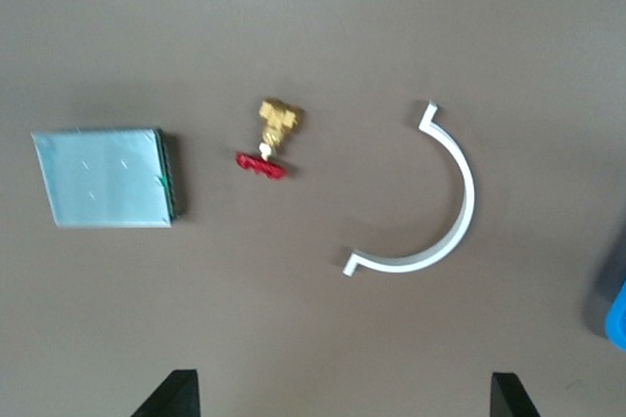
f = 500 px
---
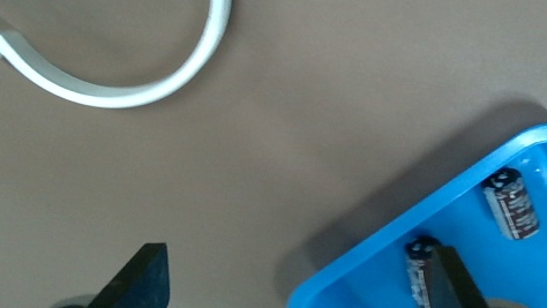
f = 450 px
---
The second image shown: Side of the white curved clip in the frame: left.
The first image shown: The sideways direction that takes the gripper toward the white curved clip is right.
